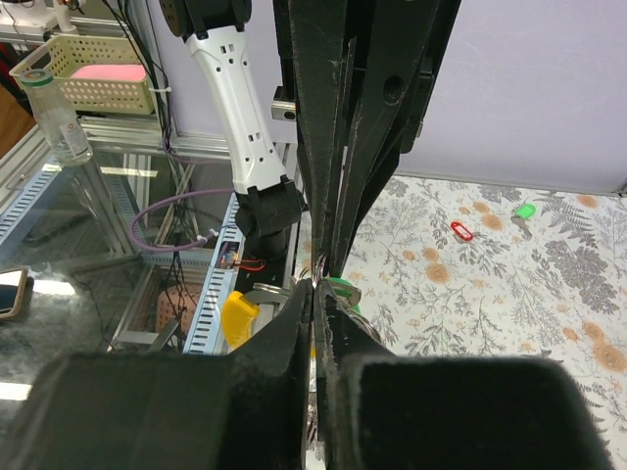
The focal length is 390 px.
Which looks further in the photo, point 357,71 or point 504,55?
point 504,55

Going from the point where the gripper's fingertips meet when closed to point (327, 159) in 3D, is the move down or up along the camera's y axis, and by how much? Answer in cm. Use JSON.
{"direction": "up", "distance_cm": 5.0}

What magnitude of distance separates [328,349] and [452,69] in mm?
733

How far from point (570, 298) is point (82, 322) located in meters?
0.739

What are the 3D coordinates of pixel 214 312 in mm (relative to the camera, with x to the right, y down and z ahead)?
(-148, 105, 550)

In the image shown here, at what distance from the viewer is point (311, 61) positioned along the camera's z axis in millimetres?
135

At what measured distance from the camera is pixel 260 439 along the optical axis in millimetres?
40

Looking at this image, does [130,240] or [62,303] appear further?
[130,240]

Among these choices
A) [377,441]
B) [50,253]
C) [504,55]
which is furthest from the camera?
[504,55]

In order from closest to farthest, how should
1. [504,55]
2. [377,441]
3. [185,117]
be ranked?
[377,441] < [504,55] < [185,117]

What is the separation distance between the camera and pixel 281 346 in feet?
0.272

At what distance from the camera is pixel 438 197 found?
752 mm

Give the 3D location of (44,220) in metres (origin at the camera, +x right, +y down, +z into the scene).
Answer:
(-0.464, -0.032, 0.646)

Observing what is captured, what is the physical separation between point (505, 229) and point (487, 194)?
97 millimetres

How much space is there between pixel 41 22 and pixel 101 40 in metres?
0.255

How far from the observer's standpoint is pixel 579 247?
69.0 cm

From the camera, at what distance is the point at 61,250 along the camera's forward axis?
1.992ft

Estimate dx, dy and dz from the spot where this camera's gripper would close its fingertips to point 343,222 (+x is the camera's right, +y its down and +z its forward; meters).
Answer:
(0.012, -0.025, 0.009)

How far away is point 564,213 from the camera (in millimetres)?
747

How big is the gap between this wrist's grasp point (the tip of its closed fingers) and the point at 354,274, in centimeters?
47.0

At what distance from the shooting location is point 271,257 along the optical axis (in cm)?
60.3

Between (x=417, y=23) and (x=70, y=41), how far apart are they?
1171mm

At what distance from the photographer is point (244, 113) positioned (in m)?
0.470

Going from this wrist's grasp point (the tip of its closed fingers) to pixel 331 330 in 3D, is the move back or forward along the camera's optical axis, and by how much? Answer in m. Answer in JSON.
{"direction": "back", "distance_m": 0.056}

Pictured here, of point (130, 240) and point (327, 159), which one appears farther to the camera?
point (130, 240)

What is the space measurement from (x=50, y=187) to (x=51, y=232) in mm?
120

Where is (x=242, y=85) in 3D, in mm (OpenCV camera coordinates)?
(-90, -186, 461)
